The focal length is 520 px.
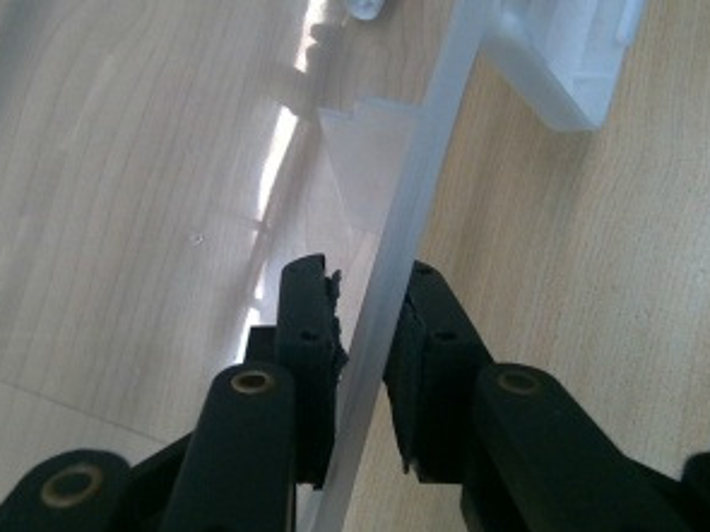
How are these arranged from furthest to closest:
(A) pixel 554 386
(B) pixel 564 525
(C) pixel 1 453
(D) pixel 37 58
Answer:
(D) pixel 37 58 → (C) pixel 1 453 → (A) pixel 554 386 → (B) pixel 564 525

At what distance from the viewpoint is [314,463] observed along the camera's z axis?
0.079 metres

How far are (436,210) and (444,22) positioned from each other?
7.0 centimetres

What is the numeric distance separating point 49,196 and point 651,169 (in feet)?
0.706

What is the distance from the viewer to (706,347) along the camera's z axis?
17.5 cm

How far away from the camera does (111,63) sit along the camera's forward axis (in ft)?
0.643

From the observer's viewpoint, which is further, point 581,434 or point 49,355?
point 49,355

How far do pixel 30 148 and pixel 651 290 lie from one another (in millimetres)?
229

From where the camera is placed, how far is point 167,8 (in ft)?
0.651

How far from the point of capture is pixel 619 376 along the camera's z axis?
0.572 ft

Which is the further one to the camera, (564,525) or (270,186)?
(270,186)

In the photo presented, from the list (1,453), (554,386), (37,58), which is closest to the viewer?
(554,386)

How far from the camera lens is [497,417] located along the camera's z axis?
0.067 m

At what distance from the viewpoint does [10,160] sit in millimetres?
192

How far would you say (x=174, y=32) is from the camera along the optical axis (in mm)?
197

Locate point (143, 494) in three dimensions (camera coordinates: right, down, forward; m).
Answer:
(-0.025, 0.027, 0.060)

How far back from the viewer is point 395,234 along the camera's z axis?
90 mm

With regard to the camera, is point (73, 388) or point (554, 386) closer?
point (554, 386)

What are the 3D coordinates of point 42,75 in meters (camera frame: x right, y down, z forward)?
(-0.125, -0.076, 0.196)

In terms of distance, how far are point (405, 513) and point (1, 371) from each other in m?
0.153

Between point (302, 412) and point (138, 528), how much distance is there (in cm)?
2.8

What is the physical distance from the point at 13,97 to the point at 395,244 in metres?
0.189

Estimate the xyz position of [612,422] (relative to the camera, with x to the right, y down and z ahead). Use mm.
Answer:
(81, 49, 172)
